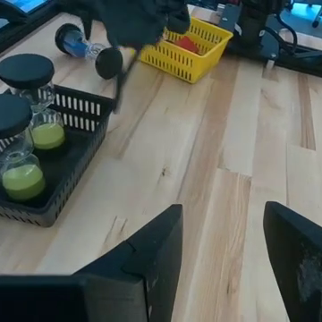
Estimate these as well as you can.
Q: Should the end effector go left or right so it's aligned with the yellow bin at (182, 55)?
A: left
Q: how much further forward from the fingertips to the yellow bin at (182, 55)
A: 36.4 cm
